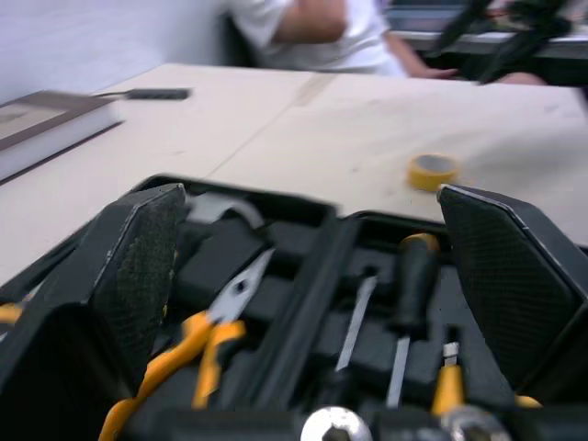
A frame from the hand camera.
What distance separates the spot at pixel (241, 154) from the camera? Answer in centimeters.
43.5cm.
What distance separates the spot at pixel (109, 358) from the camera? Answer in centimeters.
6.2cm.
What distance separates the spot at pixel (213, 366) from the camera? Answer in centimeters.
18.4cm.
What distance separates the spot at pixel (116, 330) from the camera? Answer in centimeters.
6.1cm.
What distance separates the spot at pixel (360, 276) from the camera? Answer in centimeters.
23.0cm.
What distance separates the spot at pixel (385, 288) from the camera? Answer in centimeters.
22.1cm.
